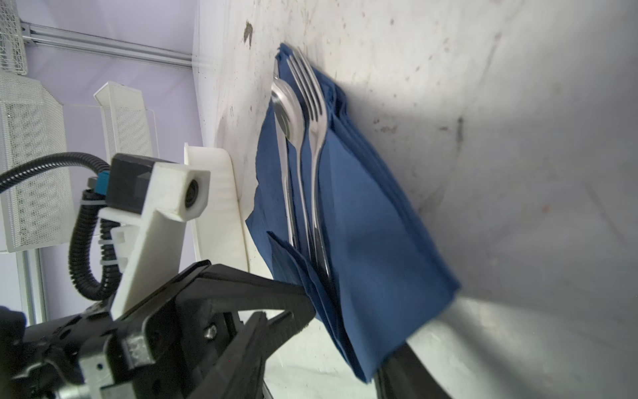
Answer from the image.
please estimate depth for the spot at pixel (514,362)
Around 7.2cm
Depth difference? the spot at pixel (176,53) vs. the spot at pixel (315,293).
Around 54.8cm
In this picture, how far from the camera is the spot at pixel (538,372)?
Around 6.7cm
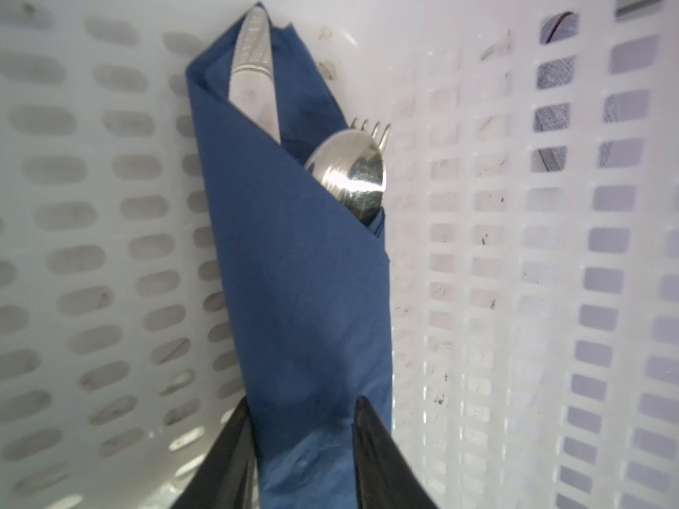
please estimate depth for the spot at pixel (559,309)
Around 9.7cm
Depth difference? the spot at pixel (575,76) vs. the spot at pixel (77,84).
Around 2.5cm
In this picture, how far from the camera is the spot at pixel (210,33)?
Around 7.2cm
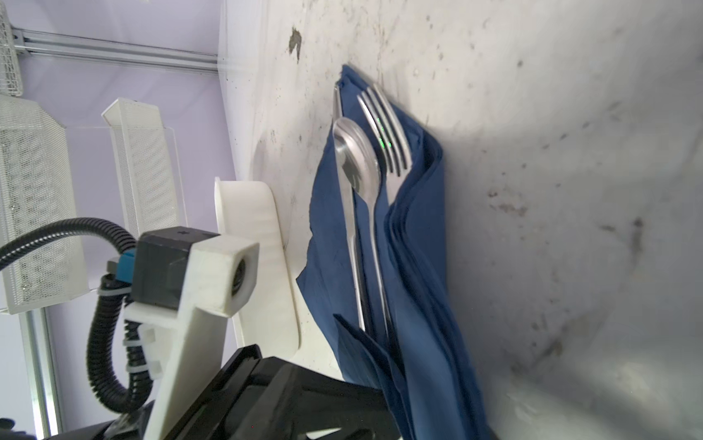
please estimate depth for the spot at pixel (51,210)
Around 49.6cm
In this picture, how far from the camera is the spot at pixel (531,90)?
Around 8.1cm
